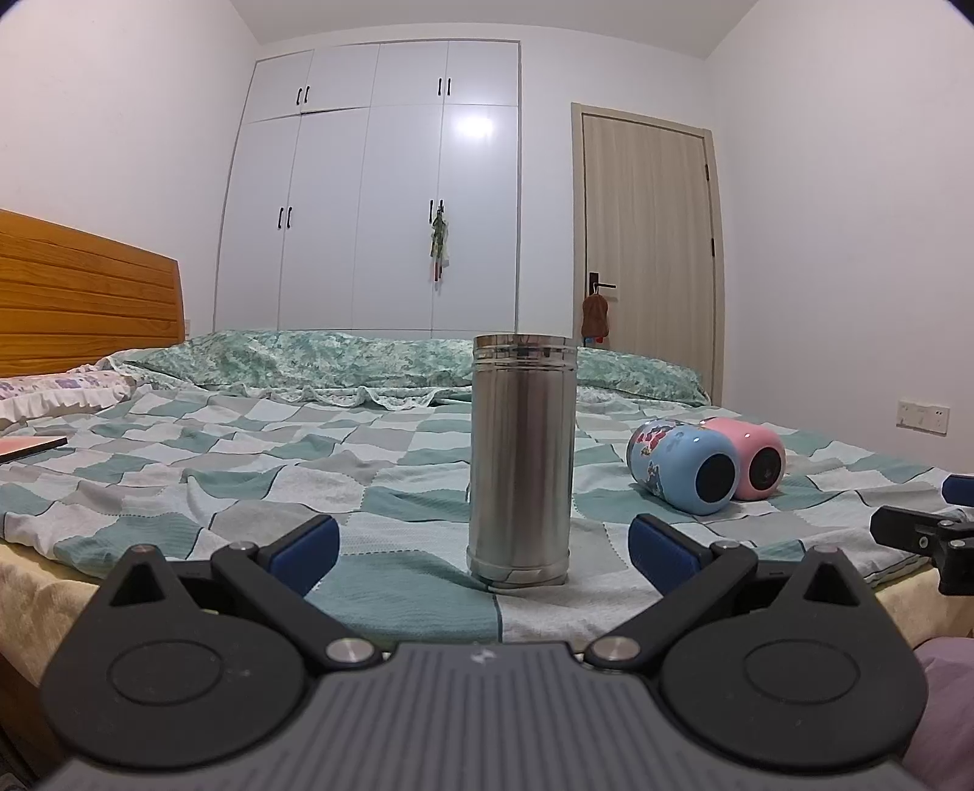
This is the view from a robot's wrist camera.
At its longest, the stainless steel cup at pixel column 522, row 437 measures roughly 14.6 centimetres.
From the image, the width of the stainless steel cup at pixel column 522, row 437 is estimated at 6.0 centimetres.
